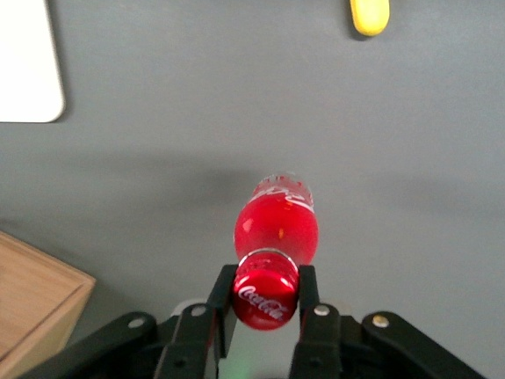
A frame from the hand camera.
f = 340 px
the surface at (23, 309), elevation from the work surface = 10.3 cm
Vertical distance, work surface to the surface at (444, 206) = 0.0 cm
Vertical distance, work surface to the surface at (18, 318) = 11.7 cm
